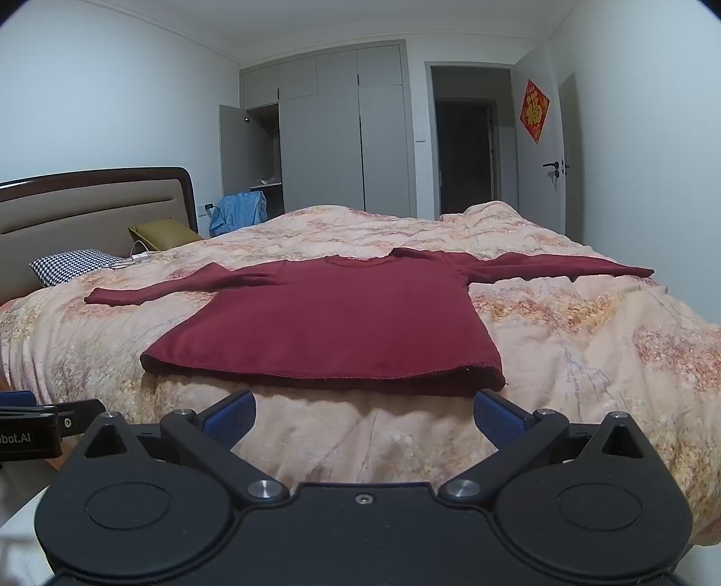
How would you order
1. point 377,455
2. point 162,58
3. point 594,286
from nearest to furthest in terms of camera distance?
point 377,455 < point 594,286 < point 162,58

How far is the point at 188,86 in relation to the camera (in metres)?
2.12

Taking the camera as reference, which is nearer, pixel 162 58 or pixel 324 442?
pixel 324 442

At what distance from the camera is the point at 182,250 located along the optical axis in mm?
1142

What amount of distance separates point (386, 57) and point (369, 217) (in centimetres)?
196.5

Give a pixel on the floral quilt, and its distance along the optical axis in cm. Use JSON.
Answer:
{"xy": [586, 341], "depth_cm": 33.5}

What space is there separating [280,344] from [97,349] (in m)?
0.31

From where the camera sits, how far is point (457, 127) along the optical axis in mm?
3962

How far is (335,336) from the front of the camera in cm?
34.8

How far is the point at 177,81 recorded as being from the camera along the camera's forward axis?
199.0 cm

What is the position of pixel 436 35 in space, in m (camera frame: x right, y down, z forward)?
(0.679, -2.589, 2.358)

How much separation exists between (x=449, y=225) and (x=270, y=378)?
119.3 centimetres

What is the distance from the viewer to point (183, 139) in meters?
2.23

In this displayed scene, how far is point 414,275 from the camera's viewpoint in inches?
21.46

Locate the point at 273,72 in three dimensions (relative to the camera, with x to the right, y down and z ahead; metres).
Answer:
(-0.937, -2.428, 2.748)

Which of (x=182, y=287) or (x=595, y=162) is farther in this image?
(x=595, y=162)

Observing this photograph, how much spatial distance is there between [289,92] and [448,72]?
1.61 meters

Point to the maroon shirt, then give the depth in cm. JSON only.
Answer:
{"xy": [333, 316], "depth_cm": 40.6}

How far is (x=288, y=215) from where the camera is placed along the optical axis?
1.84m
